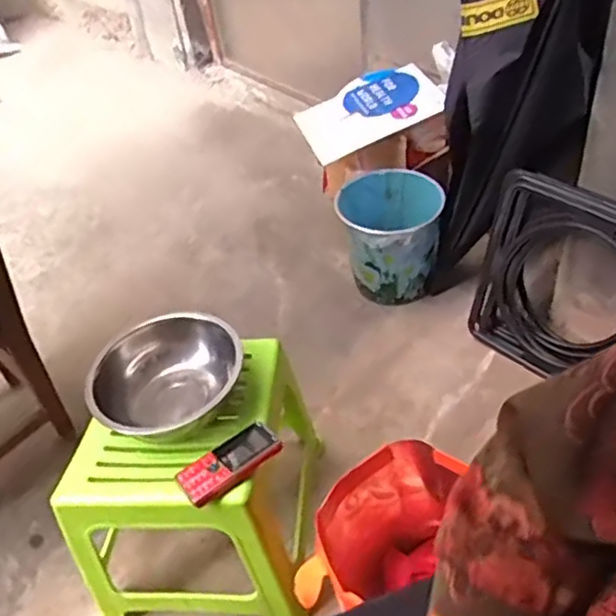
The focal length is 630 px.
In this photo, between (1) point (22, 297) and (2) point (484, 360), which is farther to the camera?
(1) point (22, 297)

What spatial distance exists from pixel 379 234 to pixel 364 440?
374mm

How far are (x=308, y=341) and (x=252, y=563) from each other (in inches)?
23.32

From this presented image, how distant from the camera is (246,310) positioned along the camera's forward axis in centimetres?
141.7

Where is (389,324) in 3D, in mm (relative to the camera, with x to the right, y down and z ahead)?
(161, 31, 1238)

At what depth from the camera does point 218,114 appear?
198.8 cm

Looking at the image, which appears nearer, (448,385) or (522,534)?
(522,534)

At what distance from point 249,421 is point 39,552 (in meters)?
0.487

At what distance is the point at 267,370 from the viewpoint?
2.899 feet

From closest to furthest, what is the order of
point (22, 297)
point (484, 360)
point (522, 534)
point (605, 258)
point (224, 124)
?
point (522, 534) → point (605, 258) → point (484, 360) → point (22, 297) → point (224, 124)

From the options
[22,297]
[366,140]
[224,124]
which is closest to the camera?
[366,140]

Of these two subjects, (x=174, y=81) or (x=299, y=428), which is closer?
(x=299, y=428)

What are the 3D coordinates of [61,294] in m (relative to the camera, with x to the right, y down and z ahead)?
(-0.567, -0.032, 1.493)

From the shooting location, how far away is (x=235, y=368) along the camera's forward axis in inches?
33.92

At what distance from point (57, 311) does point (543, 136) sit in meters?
1.145

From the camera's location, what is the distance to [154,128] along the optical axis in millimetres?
2121

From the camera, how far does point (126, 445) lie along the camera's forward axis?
0.849 meters

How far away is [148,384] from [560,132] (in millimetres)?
1008

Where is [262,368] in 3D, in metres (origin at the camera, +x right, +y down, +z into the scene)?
(-0.062, 0.083, 0.890)

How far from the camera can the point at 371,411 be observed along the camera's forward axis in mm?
1138

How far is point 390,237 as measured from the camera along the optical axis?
1170 millimetres

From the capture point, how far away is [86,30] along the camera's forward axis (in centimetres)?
245.5

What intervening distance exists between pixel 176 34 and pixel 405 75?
112.0 centimetres
